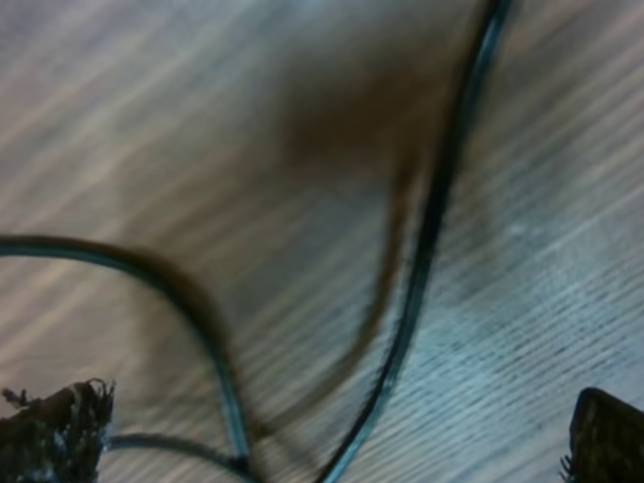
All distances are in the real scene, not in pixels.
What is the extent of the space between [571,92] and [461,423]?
95 millimetres

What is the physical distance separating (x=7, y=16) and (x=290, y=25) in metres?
0.061

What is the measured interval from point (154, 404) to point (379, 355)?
0.069 m

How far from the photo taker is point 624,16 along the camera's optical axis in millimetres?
93

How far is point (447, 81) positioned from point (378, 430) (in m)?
0.100

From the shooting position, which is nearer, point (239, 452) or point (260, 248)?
point (260, 248)

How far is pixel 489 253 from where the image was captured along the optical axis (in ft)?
0.378

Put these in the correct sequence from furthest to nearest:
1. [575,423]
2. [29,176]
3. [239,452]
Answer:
[239,452] → [29,176] → [575,423]

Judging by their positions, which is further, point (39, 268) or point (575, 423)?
point (39, 268)

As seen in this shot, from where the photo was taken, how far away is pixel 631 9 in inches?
3.63

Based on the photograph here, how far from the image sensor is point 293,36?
0.100 metres

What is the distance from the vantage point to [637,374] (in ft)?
0.412

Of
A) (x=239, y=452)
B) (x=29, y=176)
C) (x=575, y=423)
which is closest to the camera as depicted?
(x=575, y=423)

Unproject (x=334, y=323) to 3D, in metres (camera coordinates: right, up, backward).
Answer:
(0.004, -0.022, -0.126)

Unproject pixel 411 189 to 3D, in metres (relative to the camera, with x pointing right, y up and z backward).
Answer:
(0.021, 0.012, -0.110)

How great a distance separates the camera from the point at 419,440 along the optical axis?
0.140 m

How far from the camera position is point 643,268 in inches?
4.47

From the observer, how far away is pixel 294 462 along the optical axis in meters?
0.147

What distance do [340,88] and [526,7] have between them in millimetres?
42

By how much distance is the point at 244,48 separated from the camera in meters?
0.102

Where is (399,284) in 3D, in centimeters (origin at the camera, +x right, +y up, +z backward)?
(2.0, -1.1, -12.0)

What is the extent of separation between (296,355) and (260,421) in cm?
2.7

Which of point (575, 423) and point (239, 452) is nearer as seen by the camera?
point (575, 423)
